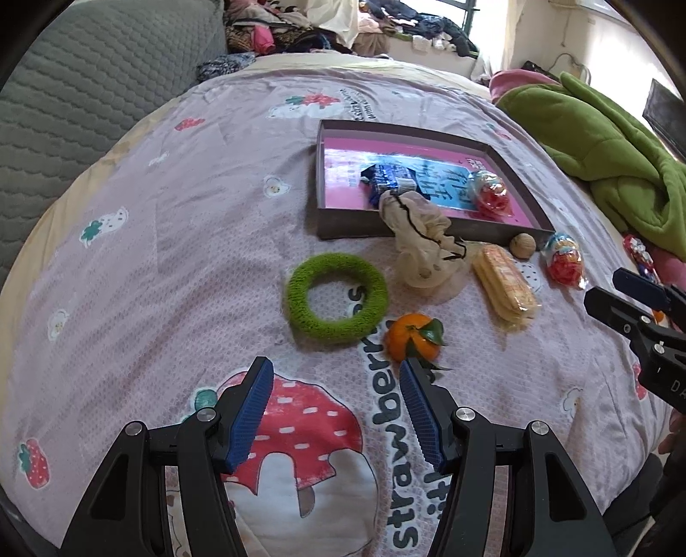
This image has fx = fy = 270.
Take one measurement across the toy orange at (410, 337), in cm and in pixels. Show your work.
Actual span ~ 4.1 cm
Edges: (384, 337), (442, 338)
Span in pixels = sqrt((442 - 384)**2 + (338 - 337)**2) = 58 px
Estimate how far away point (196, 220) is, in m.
0.24
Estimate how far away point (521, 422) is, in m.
0.15
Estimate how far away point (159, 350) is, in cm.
16.2
